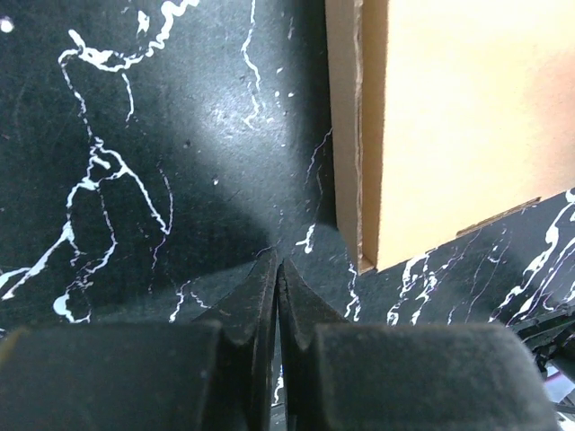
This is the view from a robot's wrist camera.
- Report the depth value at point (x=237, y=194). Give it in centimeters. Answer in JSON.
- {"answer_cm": 13.6}
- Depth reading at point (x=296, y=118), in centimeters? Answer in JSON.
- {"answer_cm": 12.9}
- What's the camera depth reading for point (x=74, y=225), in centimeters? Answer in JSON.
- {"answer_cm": 11.7}
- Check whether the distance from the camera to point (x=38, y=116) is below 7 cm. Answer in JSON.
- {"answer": false}
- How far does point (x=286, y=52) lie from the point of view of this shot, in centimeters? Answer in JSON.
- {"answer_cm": 11.5}
